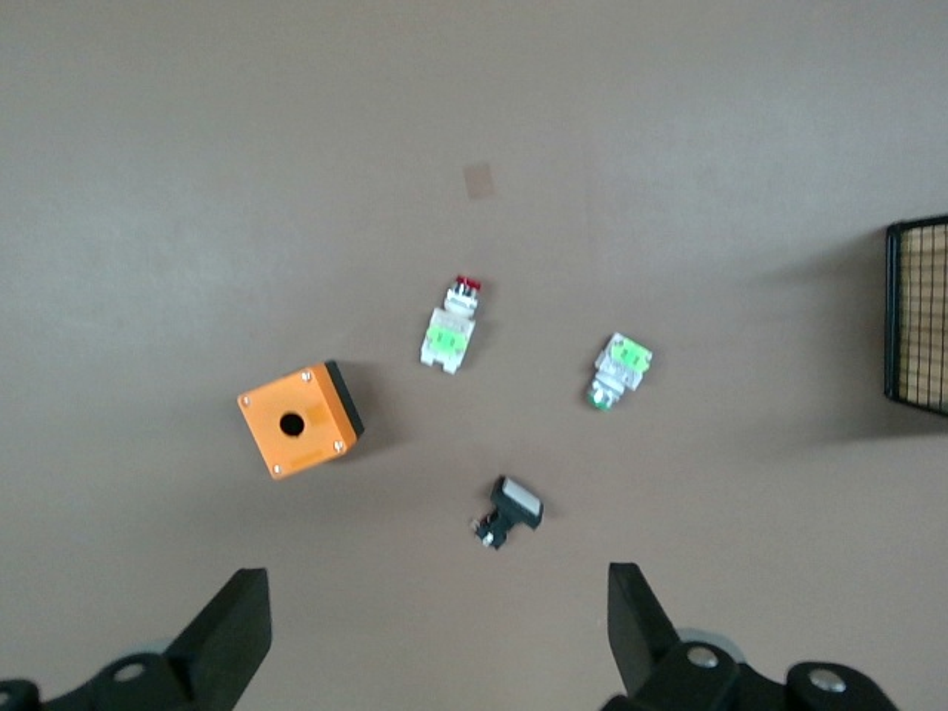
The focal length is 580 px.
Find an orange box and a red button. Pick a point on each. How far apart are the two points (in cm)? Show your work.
Orange box: pixel (299, 422), depth ≈ 48.8 cm
Red button: pixel (452, 331), depth ≈ 49.6 cm
Gap in the image plane ≈ 15.1 cm
Depth gap = 49.6 − 48.8 = 0.8 cm
Distance = √(gap in the image plane² + depth gap²) = √(15.1² + 0.8²) = 15.1 cm
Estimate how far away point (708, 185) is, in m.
0.496
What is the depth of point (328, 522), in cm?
55.6
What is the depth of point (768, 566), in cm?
54.2
